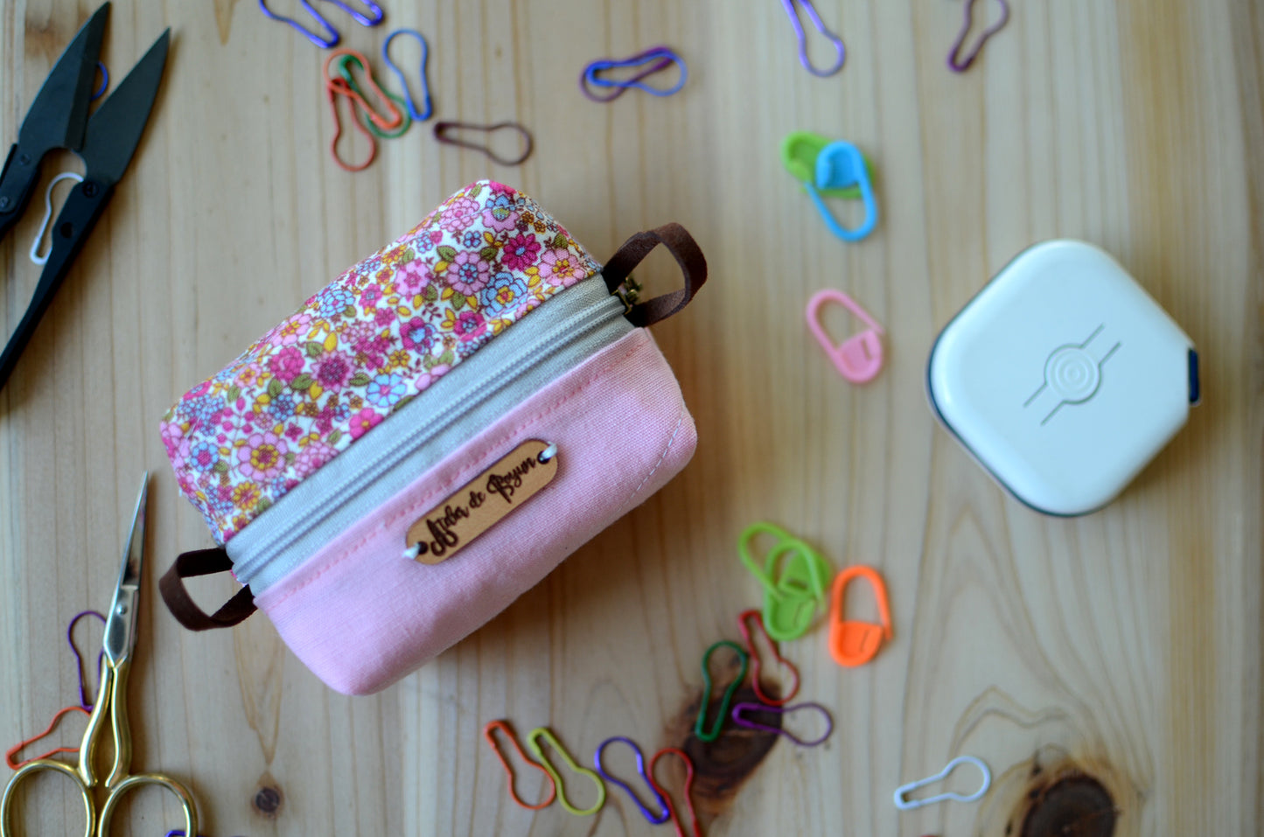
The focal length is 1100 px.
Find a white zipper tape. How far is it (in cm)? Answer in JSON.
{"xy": [428, 431], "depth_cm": 20.5}
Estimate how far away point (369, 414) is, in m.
0.206
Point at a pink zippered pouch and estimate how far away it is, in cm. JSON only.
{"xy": [430, 435], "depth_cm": 20.5}
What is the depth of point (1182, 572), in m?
0.261
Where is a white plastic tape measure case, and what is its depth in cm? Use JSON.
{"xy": [1063, 377], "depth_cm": 24.6}
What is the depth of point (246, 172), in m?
0.254
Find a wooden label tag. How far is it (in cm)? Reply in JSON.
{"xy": [482, 502], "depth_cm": 20.5}
